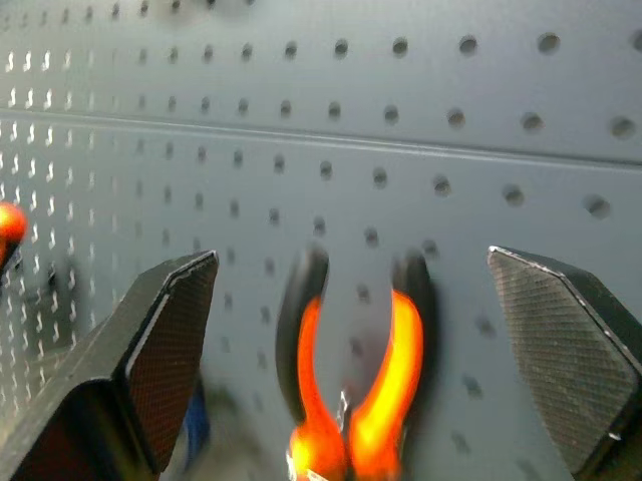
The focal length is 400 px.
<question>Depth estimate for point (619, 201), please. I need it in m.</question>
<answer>about 0.128 meters</answer>
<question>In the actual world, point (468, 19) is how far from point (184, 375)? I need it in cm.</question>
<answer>about 15.1 centimeters</answer>
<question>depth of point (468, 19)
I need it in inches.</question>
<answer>about 5.6 inches</answer>
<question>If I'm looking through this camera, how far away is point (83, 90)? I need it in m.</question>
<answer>about 0.258 meters</answer>
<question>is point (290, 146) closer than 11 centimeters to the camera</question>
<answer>no</answer>
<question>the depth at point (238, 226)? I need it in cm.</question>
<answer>about 20.8 centimeters</answer>
